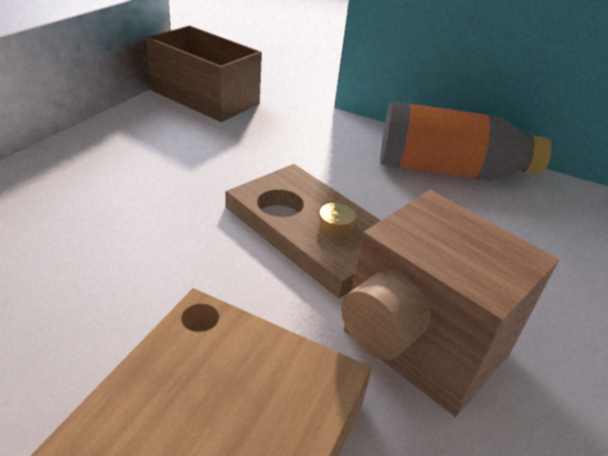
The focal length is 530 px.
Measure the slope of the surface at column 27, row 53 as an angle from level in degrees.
90°
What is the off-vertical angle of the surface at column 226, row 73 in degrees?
0°
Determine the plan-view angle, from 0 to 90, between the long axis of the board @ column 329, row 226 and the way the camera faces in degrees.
47°
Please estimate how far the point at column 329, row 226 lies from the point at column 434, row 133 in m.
0.133 meters
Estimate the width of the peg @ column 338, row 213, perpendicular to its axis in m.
0.023 meters
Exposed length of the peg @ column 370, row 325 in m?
0.022 meters
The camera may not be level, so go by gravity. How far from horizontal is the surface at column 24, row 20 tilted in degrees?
0°
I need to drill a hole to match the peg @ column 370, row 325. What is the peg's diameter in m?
0.036 meters
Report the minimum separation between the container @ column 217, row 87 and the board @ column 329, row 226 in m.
0.107 meters
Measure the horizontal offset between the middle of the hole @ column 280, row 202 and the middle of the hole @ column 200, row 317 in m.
0.129 meters
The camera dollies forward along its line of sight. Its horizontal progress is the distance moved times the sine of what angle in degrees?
52°
